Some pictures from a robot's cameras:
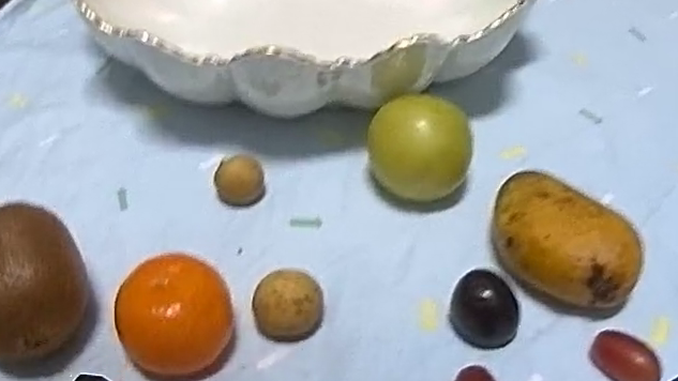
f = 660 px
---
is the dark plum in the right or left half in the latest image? Right.
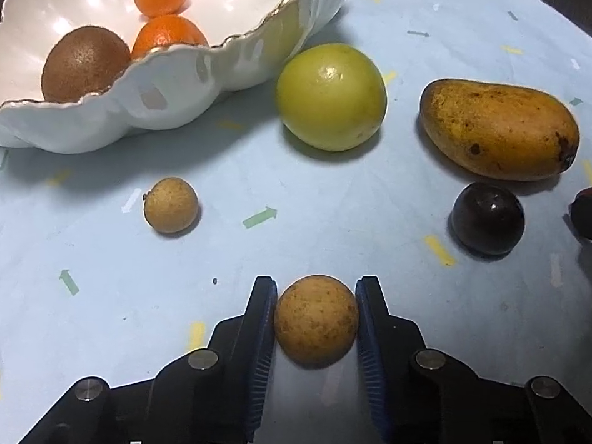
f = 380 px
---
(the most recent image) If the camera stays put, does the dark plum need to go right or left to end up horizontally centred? Left.
